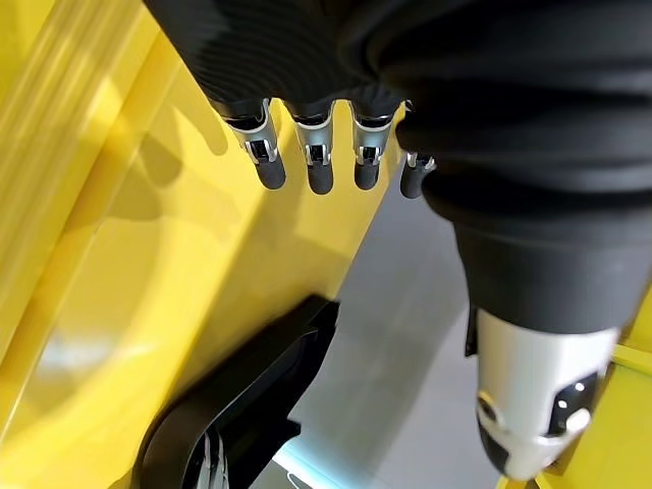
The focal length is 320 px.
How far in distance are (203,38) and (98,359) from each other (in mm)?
174

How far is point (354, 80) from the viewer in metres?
0.083

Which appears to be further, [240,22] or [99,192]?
[99,192]

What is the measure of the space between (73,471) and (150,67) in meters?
0.236

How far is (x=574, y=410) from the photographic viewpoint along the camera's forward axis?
63mm

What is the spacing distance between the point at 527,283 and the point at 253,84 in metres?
0.086

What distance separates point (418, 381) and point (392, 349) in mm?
79

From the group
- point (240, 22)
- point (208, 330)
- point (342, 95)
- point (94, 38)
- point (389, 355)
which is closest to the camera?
point (240, 22)

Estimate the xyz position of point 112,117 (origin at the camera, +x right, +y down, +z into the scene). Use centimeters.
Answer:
(-9.3, -6.1, 13.4)

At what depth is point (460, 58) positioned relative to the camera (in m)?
0.047

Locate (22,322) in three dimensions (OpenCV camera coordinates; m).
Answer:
(-0.138, 0.027, 0.142)

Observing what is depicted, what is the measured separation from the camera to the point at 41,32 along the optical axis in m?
0.125

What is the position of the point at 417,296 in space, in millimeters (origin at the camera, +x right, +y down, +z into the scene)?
(172, 70, 652)

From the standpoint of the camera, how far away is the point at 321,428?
68.2 cm

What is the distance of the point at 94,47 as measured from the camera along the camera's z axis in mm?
125

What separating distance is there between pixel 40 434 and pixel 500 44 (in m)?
0.242

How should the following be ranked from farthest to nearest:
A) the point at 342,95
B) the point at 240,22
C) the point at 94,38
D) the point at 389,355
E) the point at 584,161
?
1. the point at 389,355
2. the point at 94,38
3. the point at 342,95
4. the point at 240,22
5. the point at 584,161

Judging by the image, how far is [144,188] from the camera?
153 millimetres

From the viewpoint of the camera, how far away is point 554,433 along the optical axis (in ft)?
0.215

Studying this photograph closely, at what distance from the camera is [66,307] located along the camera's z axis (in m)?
0.146

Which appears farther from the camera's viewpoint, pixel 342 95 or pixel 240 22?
pixel 342 95

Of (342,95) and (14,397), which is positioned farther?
(14,397)

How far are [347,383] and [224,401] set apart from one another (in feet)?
1.455
